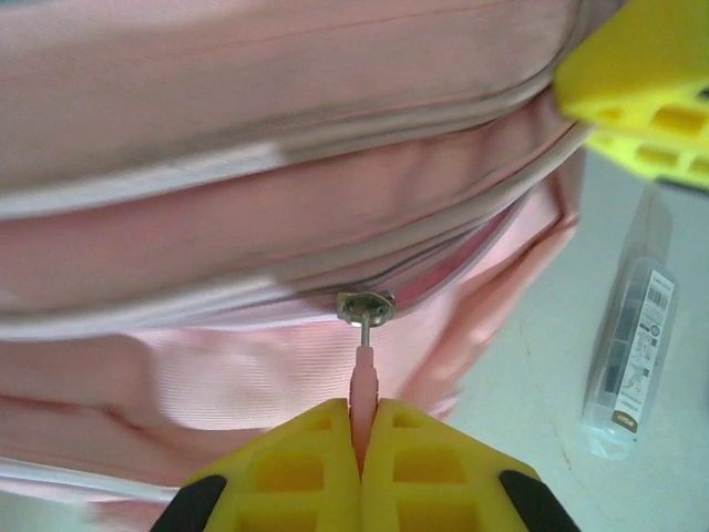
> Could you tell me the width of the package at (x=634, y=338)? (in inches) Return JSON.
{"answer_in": 1.9}
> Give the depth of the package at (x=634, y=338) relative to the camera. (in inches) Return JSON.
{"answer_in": 11.5}
